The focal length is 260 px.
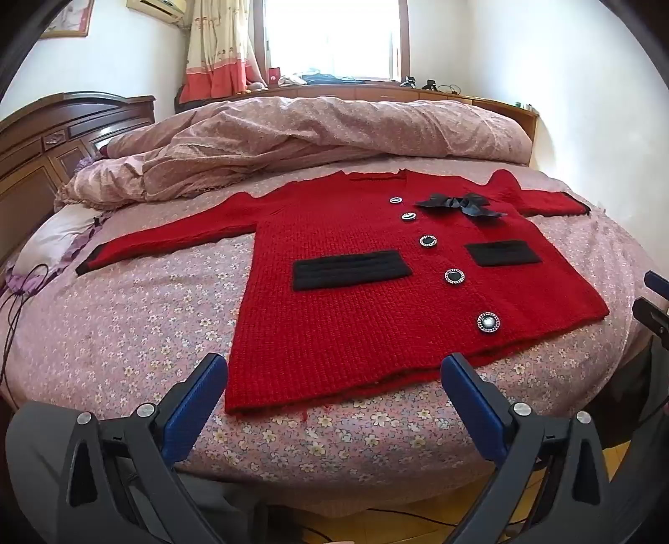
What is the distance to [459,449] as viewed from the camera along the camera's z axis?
0.458 feet

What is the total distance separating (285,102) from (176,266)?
0.531 metres

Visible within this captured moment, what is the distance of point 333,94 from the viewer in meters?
1.860

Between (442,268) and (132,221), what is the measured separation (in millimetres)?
652

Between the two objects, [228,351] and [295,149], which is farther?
[295,149]

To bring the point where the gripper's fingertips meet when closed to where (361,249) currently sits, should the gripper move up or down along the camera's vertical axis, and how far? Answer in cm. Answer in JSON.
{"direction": "up", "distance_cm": 7.1}

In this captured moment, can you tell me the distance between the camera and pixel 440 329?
19.9cm

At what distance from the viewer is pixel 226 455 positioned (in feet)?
0.463

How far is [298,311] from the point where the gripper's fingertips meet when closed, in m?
0.099

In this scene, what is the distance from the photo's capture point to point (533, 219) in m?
0.369

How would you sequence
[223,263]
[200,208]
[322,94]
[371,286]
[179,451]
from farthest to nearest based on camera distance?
1. [322,94]
2. [200,208]
3. [223,263]
4. [371,286]
5. [179,451]

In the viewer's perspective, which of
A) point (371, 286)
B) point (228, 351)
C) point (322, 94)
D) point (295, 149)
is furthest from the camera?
point (322, 94)

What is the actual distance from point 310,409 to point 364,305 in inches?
4.04

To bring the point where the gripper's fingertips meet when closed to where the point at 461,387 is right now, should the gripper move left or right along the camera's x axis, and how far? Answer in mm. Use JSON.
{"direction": "right", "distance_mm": 50}

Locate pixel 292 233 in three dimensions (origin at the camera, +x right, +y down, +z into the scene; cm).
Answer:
(-5.4, -6.2, 32.9)

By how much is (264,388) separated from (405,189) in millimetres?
424

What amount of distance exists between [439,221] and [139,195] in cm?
75.4

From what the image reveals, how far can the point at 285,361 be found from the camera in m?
0.186

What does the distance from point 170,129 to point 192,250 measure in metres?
0.748

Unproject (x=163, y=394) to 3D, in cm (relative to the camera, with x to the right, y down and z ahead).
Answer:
(-14.0, 9.3, 16.1)

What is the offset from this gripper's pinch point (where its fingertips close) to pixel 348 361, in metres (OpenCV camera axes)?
(0.011, 0.025, 0.054)

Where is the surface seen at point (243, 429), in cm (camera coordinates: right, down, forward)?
(-6.4, 10.6, 15.3)

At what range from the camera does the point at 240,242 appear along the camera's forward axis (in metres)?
0.337

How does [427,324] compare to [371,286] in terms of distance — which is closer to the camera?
[427,324]

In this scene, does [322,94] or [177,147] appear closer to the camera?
[177,147]

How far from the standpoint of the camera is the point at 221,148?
1.712 feet

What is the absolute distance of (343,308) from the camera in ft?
0.741
